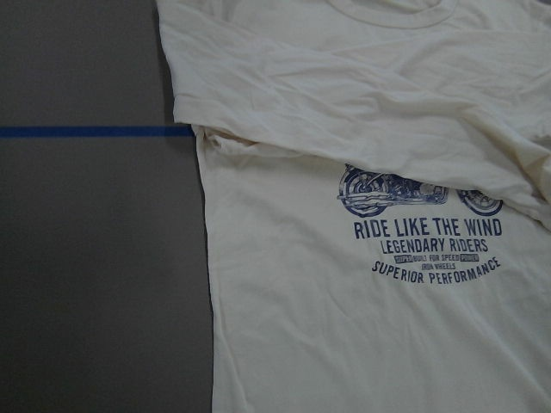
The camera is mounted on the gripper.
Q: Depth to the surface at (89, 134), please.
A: ~34.3 centimetres
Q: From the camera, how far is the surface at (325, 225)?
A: ~36.0 centimetres
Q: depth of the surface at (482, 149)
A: ~41.2 centimetres
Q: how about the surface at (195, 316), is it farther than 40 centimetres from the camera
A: no
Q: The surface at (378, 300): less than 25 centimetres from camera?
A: no
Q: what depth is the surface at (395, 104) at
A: ~40.2 centimetres
